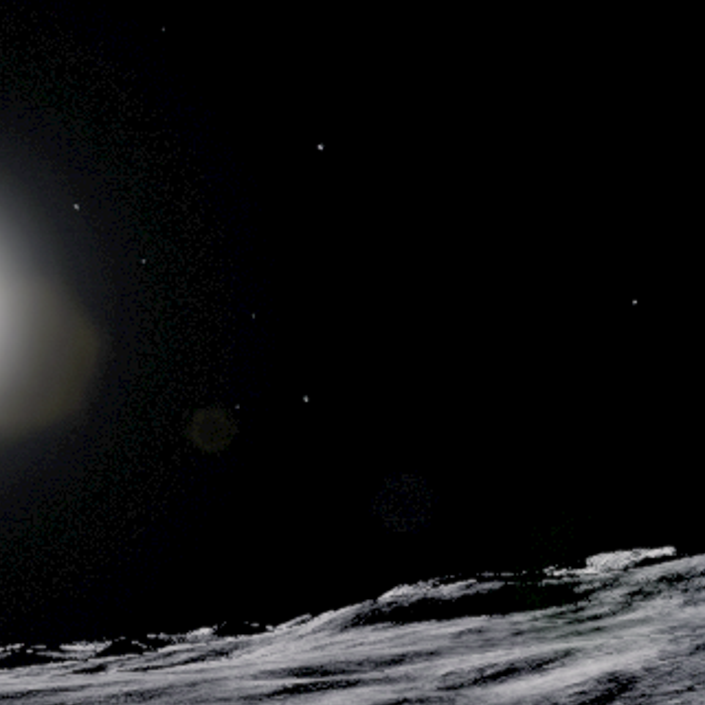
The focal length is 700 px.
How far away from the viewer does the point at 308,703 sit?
204 feet

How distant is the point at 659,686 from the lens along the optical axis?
53.0m

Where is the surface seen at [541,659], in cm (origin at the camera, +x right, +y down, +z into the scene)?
(2091, 3532, 7579)

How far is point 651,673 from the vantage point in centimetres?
5798

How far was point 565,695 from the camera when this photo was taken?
178ft

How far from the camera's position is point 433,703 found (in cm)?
5713

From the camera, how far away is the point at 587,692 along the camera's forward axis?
54048 millimetres

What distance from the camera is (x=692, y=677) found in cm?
5437

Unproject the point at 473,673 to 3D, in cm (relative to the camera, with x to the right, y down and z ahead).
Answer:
(1334, 3672, 7488)

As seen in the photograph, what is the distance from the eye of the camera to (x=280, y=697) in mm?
70547

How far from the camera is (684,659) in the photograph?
61.7 m
